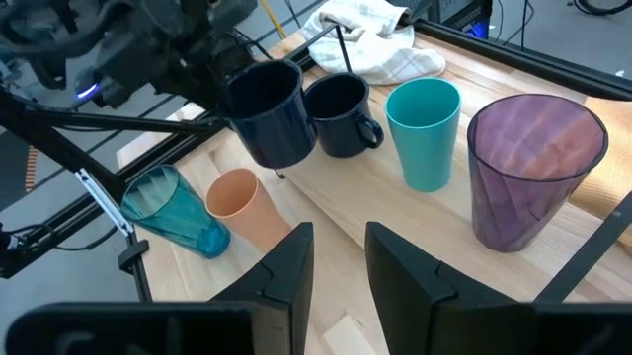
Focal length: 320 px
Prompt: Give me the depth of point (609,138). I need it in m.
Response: 0.406 m.

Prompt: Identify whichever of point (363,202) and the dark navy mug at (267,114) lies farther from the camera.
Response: Point (363,202).

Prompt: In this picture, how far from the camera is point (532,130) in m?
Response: 0.282 m.

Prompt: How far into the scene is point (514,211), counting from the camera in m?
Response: 0.271 m.

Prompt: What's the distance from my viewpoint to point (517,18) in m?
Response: 1.824 m.

